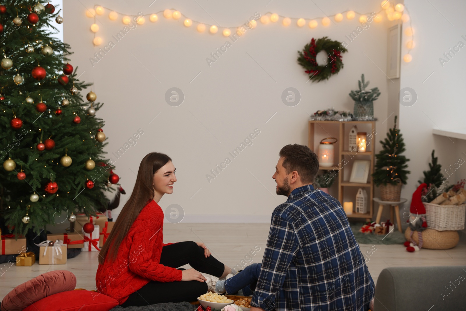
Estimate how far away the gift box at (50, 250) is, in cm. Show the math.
Endpoints: (36, 244), (66, 244)
Real size ≈ 22.7 cm
Apparent size = 66 - 36 = 30 px
Focal length ≈ 420 px
Depth = focal length × real size / apparent size = 420 × 22.7 / 30 = 317.8 cm
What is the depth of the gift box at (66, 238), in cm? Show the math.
Endpoints: (47, 239), (83, 238)
Real size ≈ 28.9 cm
Apparent size = √((83 - 47)² + (239 - 238)²) = 36 px
Depth = focal length × real size / apparent size = 420 × 28.9 / 36 = 337.2 cm
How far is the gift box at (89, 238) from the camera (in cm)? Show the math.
Endpoints: (94, 225), (93, 251)
Real size ≈ 21.4 cm
Apparent size = √((94 - 93)² + (251 - 225)²) = 26 px
Depth = focal length × real size / apparent size = 420 × 21.4 / 26 = 345.7 cm
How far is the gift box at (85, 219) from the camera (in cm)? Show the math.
Endpoints: (74, 221), (107, 220)
Real size ≈ 27.5 cm
Apparent size = √((107 - 74)² + (221 - 220)²) = 33 px
Depth = focal length × real size / apparent size = 420 × 27.5 / 33 = 350.0 cm
